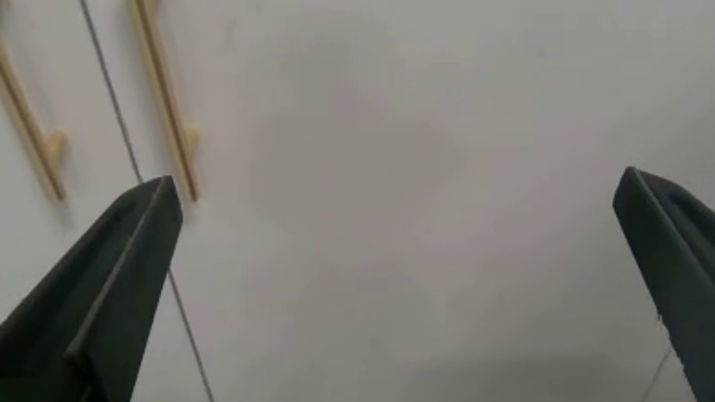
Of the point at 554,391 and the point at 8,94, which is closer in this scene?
the point at 8,94

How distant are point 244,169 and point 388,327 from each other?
0.605ft

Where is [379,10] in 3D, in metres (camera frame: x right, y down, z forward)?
(0.011, -0.094, 0.293)

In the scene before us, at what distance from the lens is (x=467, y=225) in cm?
39.2

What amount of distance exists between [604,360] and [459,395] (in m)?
0.129

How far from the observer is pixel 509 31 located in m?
0.303

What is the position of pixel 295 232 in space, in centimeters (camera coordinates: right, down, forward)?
(-4.1, 2.1, 39.0)

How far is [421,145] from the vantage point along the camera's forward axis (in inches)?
13.68

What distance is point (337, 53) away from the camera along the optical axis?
30.7 centimetres

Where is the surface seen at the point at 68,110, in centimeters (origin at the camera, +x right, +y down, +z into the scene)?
(-15.8, -4.9, 32.2)

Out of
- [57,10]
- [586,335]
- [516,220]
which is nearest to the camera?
[57,10]

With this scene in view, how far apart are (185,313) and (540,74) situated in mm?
299

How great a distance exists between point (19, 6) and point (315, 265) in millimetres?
231

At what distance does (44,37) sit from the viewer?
0.964ft

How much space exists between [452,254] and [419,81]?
5.51 inches

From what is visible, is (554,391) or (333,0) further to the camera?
(554,391)

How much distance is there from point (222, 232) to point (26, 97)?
137mm

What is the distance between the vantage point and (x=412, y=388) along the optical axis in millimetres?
519

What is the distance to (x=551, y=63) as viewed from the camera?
0.316 meters

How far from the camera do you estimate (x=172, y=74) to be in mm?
311

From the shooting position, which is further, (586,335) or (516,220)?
(586,335)

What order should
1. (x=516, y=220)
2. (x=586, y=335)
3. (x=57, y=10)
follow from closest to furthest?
(x=57, y=10) < (x=516, y=220) < (x=586, y=335)

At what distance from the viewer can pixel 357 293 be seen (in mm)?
432
